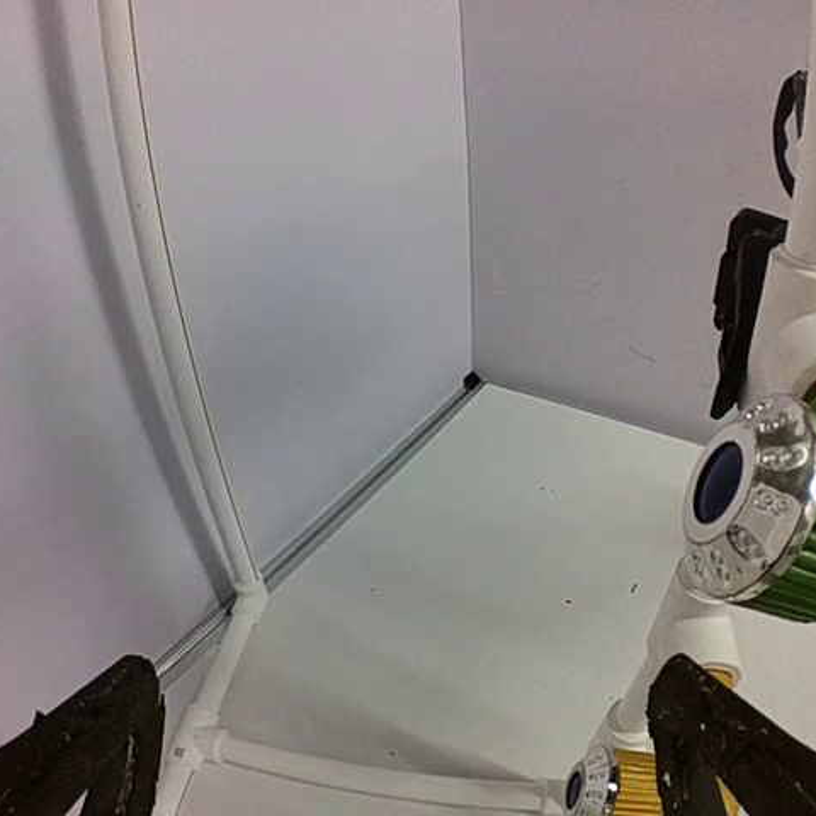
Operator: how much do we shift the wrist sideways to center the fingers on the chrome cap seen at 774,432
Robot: right by 0.090 m
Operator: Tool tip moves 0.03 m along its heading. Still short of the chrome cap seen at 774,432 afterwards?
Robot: yes
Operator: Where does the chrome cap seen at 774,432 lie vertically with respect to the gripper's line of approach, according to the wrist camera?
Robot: up by 0.025 m
